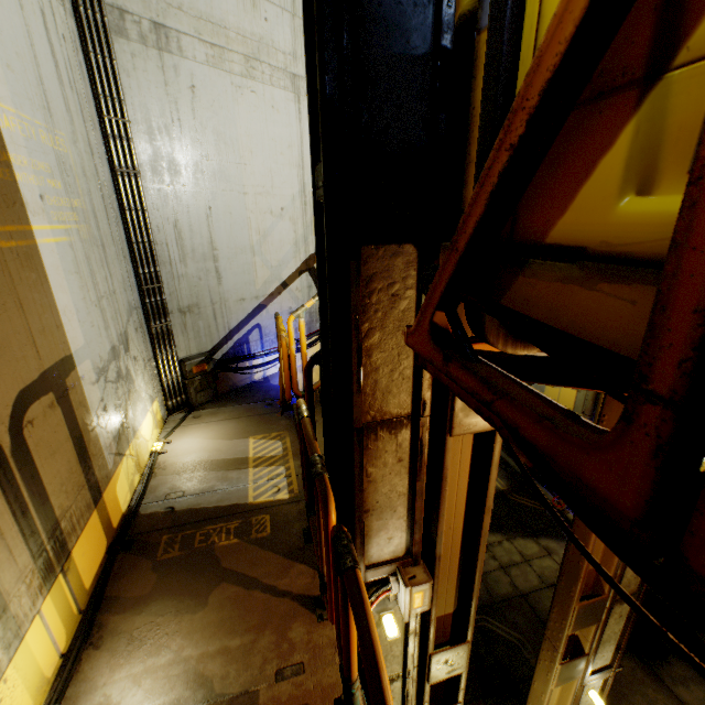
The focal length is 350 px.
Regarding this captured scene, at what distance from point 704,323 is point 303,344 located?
445 cm

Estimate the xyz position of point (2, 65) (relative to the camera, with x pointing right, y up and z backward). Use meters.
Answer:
(-2.53, 2.07, -2.55)

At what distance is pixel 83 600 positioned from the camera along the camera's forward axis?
2.79m

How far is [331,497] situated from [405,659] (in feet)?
8.78

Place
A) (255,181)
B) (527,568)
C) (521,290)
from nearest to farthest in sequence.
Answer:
(521,290), (255,181), (527,568)

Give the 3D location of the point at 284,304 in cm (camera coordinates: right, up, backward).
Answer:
(-133, 94, -691)

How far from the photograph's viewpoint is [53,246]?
2.93 meters

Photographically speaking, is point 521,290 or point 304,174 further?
point 304,174

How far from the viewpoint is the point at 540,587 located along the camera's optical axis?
895 centimetres

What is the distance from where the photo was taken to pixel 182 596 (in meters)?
2.84

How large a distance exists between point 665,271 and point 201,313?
5859 millimetres

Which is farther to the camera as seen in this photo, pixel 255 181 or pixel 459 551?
pixel 255 181

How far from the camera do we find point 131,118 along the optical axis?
441 cm

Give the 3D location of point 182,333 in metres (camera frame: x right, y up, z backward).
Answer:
(-2.64, 0.30, -5.48)

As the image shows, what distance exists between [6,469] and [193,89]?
5136mm

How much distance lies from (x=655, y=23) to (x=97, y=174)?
493 centimetres

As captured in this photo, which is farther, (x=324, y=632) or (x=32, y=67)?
(x=32, y=67)

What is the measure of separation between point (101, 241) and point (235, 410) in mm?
2924

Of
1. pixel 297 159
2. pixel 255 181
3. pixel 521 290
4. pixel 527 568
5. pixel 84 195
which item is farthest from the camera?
pixel 527 568

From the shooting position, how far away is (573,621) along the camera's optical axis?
3.95 metres

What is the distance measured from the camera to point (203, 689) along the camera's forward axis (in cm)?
228

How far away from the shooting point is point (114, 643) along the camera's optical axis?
99.7 inches

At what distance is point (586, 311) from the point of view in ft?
3.11
